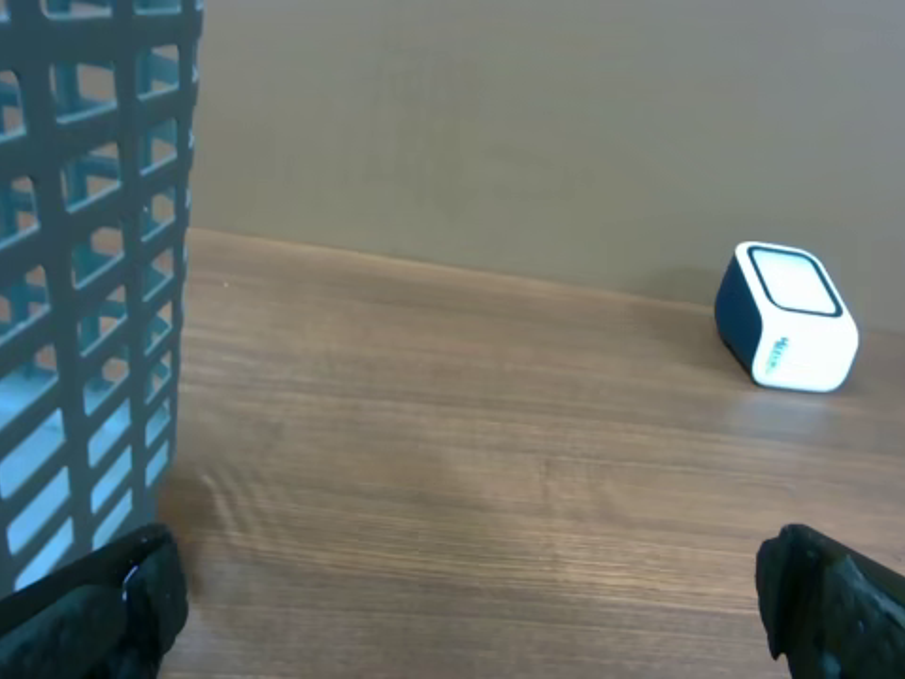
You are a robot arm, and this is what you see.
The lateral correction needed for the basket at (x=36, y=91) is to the left.
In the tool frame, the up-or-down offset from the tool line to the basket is 0.063 metres up.
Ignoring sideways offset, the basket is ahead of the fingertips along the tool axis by 0.070 metres.
